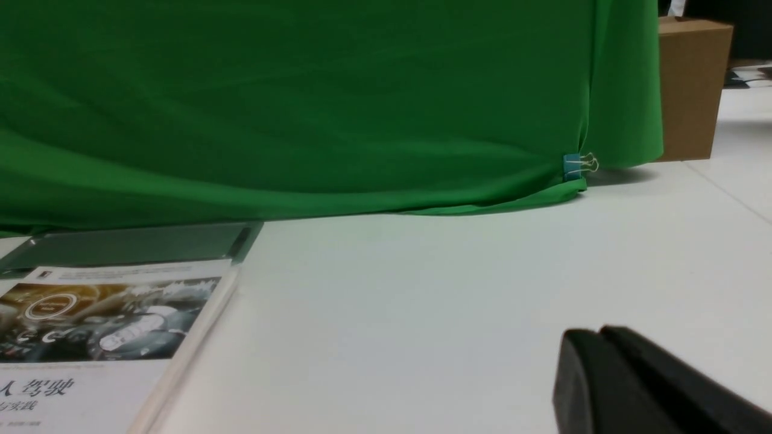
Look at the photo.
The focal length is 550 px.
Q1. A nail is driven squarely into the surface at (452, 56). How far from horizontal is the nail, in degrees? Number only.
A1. 1

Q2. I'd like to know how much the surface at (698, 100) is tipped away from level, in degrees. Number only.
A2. 89

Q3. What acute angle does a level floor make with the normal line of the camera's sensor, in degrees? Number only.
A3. 24

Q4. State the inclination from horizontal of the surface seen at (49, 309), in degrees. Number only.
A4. 3

